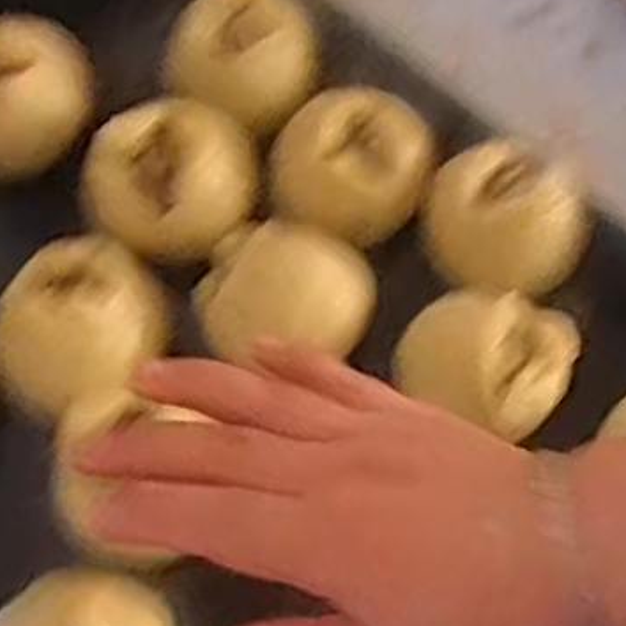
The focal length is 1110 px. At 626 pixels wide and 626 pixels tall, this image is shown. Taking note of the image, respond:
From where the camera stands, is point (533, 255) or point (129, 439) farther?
point (533, 255)

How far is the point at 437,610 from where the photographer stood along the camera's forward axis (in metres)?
0.341

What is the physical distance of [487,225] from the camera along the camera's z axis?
1.730 ft

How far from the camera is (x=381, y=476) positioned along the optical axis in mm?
351

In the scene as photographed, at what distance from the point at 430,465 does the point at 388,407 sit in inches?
1.09

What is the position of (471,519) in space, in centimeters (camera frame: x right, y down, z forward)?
(5.0, 6.5, 34.8)

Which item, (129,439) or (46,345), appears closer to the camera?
(129,439)

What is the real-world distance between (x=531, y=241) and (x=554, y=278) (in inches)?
0.89

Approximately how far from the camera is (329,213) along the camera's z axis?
0.530 meters

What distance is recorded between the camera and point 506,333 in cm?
49.1

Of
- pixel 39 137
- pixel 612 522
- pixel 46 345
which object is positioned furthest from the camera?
pixel 39 137

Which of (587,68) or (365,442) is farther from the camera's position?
(587,68)

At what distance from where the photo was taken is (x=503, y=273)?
530 millimetres

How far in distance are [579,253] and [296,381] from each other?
21.0 centimetres

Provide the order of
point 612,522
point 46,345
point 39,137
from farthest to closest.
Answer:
1. point 39,137
2. point 46,345
3. point 612,522

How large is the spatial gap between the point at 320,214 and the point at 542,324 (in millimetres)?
117

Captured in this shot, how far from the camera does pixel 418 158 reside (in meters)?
0.542

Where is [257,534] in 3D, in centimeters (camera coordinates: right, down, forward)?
(-1.7, 6.8, 34.0)

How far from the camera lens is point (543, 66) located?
0.603 meters

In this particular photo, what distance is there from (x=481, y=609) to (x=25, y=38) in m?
0.367

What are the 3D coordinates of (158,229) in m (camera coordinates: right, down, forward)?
(-0.072, -0.039, 0.528)

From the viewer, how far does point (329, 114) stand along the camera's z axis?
53.9cm
